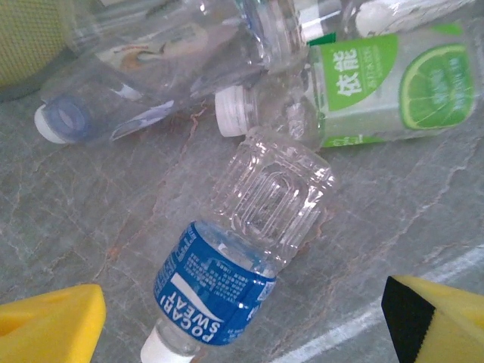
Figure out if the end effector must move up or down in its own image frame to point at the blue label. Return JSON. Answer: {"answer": "down"}
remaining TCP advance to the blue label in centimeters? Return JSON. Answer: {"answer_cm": 4.4}
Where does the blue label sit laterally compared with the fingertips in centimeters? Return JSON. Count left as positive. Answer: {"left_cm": 1.6}
